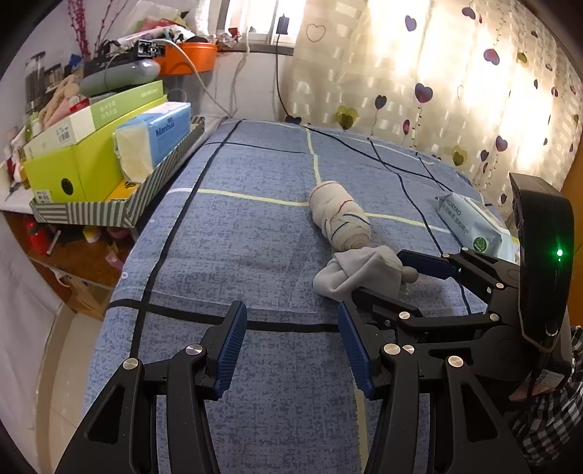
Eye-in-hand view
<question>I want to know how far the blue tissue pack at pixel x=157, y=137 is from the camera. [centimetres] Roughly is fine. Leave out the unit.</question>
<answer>22</answer>
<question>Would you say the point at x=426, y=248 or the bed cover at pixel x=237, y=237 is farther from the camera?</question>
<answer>point at x=426, y=248</answer>
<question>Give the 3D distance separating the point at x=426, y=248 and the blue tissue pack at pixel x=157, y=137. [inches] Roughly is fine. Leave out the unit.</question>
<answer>15</answer>
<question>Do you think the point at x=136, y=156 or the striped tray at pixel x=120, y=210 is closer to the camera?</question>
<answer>striped tray at pixel x=120, y=210</answer>
